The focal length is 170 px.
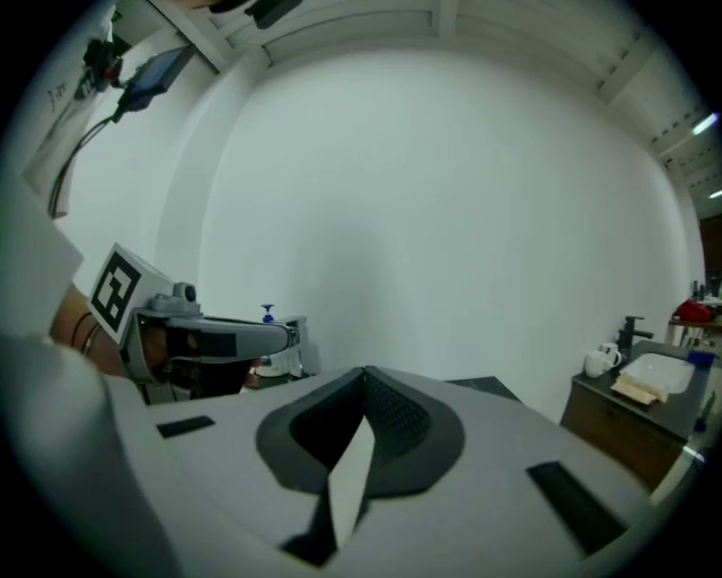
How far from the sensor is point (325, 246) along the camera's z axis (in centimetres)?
46.6

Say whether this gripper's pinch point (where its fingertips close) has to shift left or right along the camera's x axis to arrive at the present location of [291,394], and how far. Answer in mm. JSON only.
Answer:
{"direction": "left", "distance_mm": 25}

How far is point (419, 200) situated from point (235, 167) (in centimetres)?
76.6

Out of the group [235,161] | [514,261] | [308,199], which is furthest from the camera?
[235,161]

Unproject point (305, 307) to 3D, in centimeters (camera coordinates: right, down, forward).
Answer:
(-16.7, 6.5, 47.3)

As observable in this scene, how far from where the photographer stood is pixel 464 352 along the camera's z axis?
393 millimetres

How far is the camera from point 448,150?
407 millimetres

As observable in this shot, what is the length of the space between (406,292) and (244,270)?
53.3 centimetres

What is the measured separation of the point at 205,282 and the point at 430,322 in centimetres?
83.3

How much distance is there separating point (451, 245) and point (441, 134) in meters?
0.381

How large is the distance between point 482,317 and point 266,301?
627mm

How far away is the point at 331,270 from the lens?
1.512 feet

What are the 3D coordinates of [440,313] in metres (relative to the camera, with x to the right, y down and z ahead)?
(0.197, 0.072, 0.407)

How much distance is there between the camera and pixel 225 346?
10.4 centimetres

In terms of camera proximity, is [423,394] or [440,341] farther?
[440,341]

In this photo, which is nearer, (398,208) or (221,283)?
(398,208)

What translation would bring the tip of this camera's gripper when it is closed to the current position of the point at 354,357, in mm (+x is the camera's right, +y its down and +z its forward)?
(-16, 146, 339)

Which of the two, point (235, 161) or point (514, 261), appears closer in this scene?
point (514, 261)

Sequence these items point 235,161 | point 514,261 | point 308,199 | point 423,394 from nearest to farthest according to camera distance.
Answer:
point 423,394 < point 514,261 < point 308,199 < point 235,161

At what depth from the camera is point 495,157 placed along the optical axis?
0.377 m

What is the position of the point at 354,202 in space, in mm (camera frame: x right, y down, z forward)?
(-23, -234, 455)

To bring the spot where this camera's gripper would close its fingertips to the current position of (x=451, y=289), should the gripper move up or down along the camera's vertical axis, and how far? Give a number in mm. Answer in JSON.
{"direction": "up", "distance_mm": 41}

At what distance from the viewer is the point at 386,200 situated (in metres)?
0.438

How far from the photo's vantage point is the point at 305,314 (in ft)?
1.552

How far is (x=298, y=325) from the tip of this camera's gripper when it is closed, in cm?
31.3

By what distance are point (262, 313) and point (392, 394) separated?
1.794 feet

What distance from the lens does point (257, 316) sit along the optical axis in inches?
19.74
